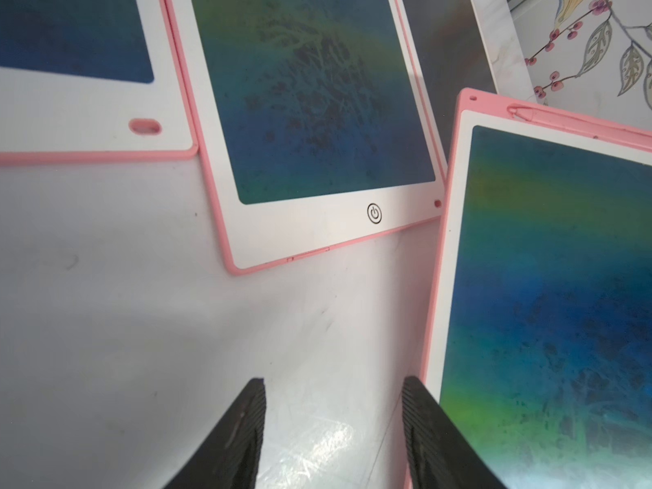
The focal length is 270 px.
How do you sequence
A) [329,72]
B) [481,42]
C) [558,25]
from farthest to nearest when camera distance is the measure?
[558,25] > [481,42] > [329,72]

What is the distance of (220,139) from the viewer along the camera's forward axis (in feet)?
0.42

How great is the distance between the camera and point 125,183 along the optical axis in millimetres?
108

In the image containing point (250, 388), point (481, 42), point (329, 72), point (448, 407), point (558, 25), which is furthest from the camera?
point (558, 25)

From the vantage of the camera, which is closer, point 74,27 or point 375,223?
point 74,27

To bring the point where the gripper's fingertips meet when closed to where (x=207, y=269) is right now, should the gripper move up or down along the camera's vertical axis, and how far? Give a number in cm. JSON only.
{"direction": "up", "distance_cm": 3.8}

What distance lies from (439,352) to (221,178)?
0.13 meters

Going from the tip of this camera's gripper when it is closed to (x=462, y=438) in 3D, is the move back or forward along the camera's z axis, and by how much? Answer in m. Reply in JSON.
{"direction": "back", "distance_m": 0.029}

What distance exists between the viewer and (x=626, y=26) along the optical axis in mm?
409

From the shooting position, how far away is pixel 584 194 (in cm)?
15.6

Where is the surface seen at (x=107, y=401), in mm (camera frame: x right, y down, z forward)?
(-73, 50, 97)

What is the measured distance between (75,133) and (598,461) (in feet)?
0.92

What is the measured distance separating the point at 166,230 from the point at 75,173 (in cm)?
3.3

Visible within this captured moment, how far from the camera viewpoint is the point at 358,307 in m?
0.16

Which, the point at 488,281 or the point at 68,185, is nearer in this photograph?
the point at 68,185

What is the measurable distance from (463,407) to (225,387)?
0.383 ft

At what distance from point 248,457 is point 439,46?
1.104 feet

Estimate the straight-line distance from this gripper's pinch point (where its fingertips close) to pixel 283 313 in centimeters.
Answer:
4.9

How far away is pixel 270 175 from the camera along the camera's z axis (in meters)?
0.14

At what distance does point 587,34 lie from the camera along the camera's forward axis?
442 mm

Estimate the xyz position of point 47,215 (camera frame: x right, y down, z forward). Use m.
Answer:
(-0.093, -0.009, 0.095)

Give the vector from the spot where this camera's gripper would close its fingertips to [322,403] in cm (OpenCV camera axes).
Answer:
(-0.5, 2.6, 4.3)

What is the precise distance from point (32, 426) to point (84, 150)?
0.274 feet

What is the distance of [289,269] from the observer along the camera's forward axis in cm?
14.1

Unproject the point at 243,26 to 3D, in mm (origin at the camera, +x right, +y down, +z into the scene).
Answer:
(-43, -109, 145)

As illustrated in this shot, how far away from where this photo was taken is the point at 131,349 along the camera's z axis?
0.10 m
